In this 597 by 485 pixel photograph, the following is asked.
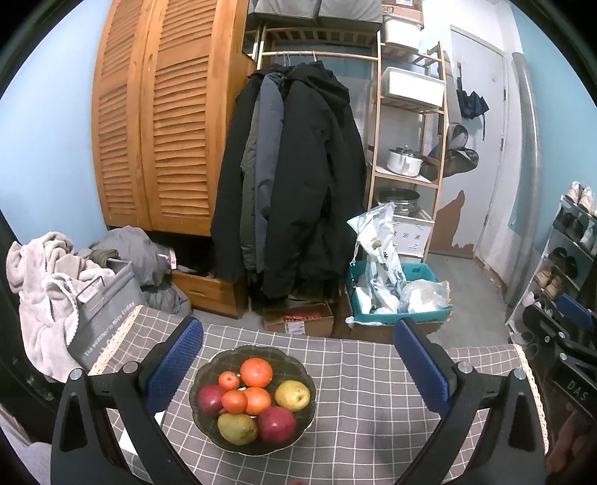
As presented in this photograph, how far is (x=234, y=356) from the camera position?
44.9 centimetres

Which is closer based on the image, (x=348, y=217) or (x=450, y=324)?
(x=348, y=217)

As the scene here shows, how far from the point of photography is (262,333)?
52.3 cm

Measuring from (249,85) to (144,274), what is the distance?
2.506 feet

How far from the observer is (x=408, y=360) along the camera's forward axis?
8.7cm

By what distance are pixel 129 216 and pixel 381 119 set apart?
4.193 feet

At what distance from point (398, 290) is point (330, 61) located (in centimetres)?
107.5

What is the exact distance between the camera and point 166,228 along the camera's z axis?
0.837 m

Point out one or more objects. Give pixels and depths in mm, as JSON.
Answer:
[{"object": "table", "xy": [373, 391], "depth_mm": 396}, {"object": "little orange", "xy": [228, 380], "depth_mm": 392}, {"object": "big orange", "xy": [256, 372], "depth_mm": 397}]

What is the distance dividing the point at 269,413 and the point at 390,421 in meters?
0.243

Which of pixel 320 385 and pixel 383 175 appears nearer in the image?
pixel 320 385

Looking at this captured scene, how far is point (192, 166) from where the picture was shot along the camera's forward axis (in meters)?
0.696

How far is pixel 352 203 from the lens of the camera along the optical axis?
698mm

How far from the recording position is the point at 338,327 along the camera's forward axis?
83.3cm

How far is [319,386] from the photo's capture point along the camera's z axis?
1.357 feet

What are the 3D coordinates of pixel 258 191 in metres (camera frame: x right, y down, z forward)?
(-0.111, -0.172, 0.631)

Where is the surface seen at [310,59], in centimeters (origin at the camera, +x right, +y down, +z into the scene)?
(5.3, -76.3, 66.4)

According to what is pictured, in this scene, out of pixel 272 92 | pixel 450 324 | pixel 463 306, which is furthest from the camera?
pixel 463 306
